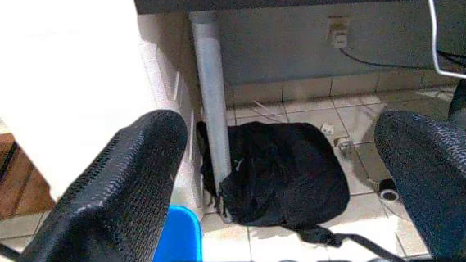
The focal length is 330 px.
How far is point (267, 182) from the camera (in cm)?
82.9
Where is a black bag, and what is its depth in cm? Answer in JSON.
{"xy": [278, 178], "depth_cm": 83.9}
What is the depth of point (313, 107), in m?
1.221
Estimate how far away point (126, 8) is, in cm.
46.0
